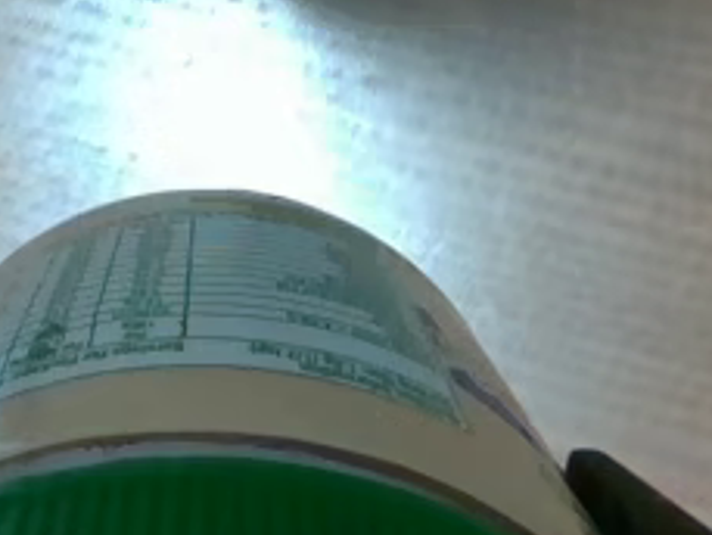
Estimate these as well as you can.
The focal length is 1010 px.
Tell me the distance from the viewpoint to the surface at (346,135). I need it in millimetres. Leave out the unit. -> 179
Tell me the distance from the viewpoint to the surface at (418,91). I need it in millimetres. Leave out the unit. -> 173
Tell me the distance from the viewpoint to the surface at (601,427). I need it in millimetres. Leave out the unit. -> 213
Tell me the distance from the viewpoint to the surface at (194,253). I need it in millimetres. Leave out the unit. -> 91
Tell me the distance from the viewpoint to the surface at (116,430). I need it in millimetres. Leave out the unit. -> 65
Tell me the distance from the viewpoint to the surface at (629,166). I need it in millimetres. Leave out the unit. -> 178
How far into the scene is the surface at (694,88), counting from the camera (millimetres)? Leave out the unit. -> 169
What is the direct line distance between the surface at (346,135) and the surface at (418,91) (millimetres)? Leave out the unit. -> 15
